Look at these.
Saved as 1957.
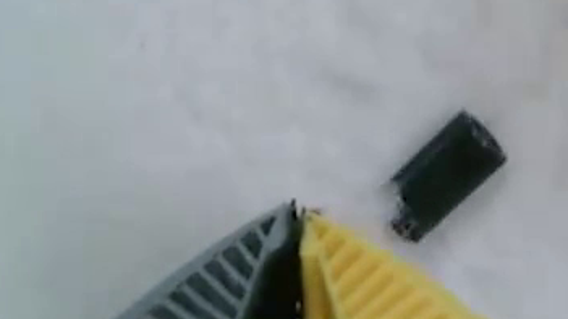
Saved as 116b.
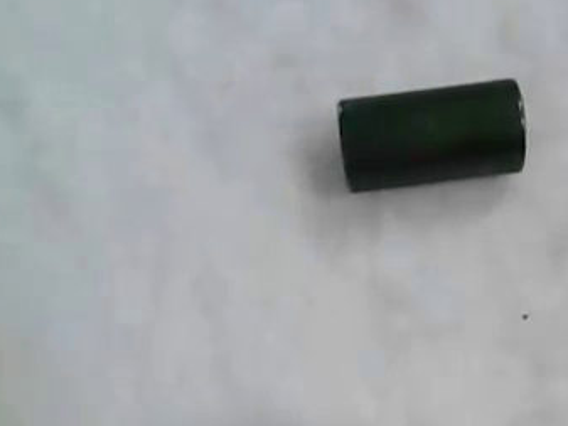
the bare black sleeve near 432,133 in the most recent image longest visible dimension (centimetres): 3
